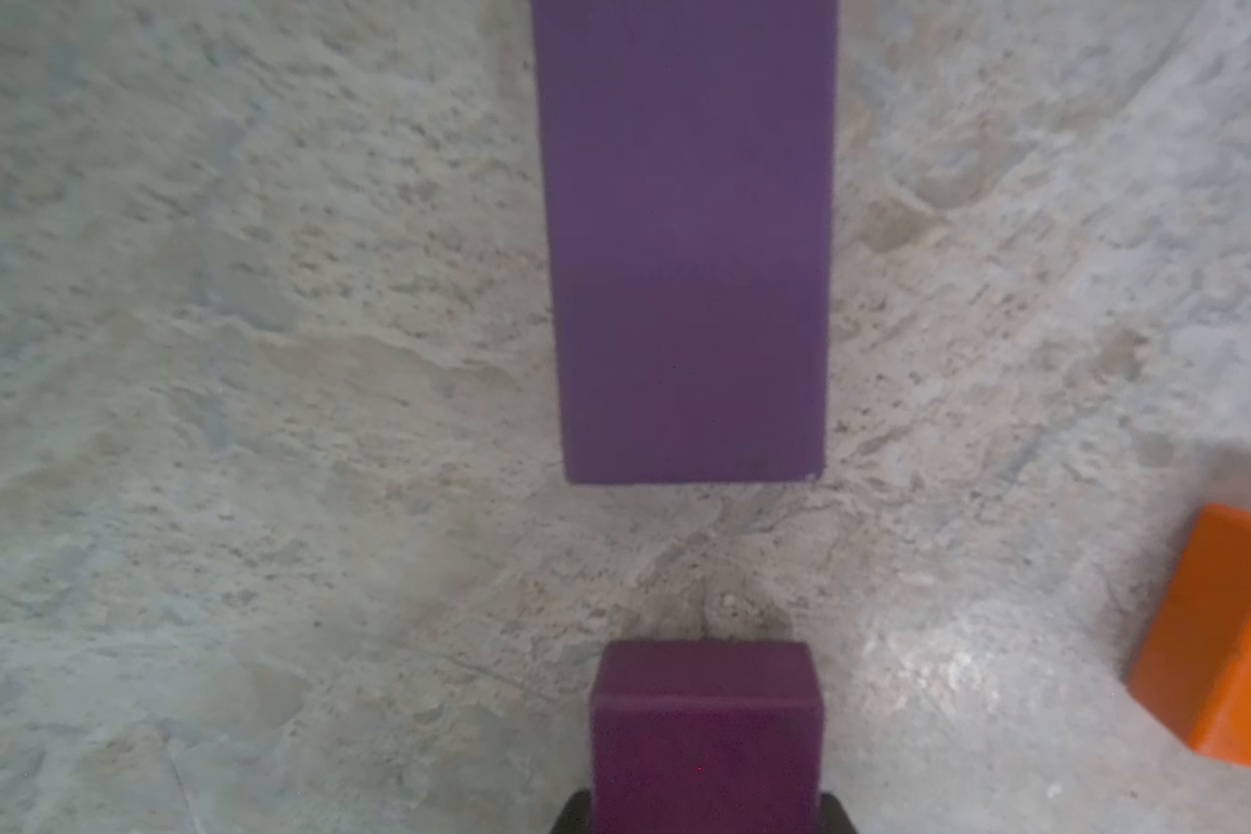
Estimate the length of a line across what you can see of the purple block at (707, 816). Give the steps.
Actual size ~ 2.8 cm
Opposite edges: (593, 816), (816, 816)
Apparent size = 816 - 593 = 223 px
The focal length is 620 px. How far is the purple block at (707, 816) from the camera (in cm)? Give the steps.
Distance = focal length * actual size / apparent size = 620 * 2.8 / 223 = 7.8 cm
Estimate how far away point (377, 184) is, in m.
0.073
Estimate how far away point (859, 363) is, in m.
0.079
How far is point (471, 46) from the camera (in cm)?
7.0
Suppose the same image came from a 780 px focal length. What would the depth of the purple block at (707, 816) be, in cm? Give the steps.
Distance = focal length * actual size / apparent size = 780 * 2.8 / 223 = 9.8 cm
